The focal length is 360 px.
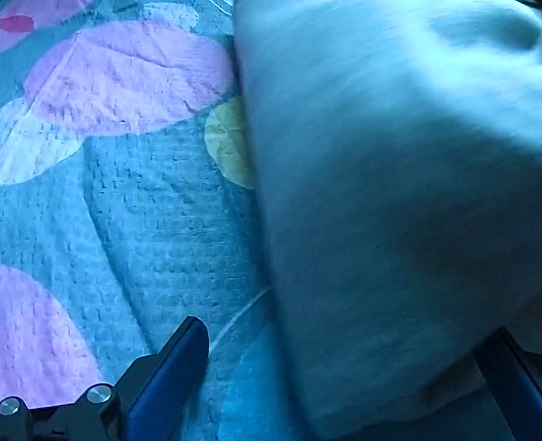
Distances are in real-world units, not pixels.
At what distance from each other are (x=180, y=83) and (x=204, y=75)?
2.1cm

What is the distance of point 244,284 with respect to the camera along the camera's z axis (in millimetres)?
143

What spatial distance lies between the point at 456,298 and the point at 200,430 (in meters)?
0.088

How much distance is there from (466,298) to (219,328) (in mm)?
86

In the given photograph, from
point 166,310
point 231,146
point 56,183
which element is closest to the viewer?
point 166,310

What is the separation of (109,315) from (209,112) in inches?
5.42

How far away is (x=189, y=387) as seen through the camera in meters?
0.102

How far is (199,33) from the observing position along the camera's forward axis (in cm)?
28.8

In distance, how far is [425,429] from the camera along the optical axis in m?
0.112

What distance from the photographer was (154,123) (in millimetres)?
200

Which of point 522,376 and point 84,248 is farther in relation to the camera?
point 84,248

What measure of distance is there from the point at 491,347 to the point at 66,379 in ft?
0.460

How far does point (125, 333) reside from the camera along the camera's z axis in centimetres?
11.8

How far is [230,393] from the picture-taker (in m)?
0.112

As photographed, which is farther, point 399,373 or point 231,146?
point 231,146

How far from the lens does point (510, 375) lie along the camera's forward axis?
78mm

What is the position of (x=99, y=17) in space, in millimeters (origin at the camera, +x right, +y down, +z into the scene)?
(-173, -187, 276)

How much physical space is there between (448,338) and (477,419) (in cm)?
7.0

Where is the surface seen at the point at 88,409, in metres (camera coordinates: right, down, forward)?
(-0.046, 0.043, 0.070)

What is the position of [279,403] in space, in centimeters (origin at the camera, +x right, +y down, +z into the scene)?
(0.1, 6.2, 11.3)

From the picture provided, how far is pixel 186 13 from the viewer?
1.014 ft

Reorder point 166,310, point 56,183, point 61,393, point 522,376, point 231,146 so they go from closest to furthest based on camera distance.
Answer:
point 522,376 < point 61,393 < point 166,310 < point 56,183 < point 231,146

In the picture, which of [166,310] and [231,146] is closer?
[166,310]
